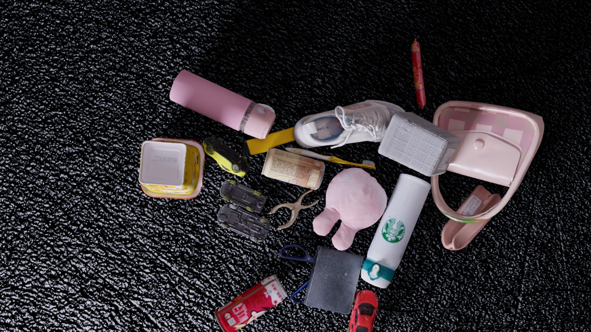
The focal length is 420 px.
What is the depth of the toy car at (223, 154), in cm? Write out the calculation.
Edge pixels: (203, 140), (246, 173)
True size parallel to the image plane ≈ 10.5 cm
Size in pixels = √((246 − 203)² + (173 − 140)²) = 54 px
Depth = focal length × true size ÷ size in pixels = 420 × 10.5 ÷ 54 = 81.7 cm
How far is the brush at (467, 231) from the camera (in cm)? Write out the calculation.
Edge pixels: (490, 192), (445, 248)
True size parallel to the image plane ≈ 14.4 cm
Size in pixels = √((490 − 445)² + (248 − 192)²) = 72 px
Depth = focal length × true size ÷ size in pixels = 420 × 14.4 ÷ 72 = 84.0 cm
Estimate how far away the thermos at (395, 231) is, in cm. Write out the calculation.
Edge pixels: (416, 177), (371, 285)
True size parallel to the image plane ≈ 23.0 cm
Size in pixels = √((416 − 371)² + (285 − 177)²) = 117 px
Depth = focal length × true size ÷ size in pixels = 420 × 23.0 ÷ 117 = 82.6 cm
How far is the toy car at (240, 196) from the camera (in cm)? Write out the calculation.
Edge pixels: (221, 185), (264, 205)
True size parallel to the image plane ≈ 9.3 cm
Size in pixels = √((264 − 221)² + (205 − 185)²) = 47 px
Depth = focal length × true size ÷ size in pixels = 420 × 9.3 ÷ 47 = 83.1 cm
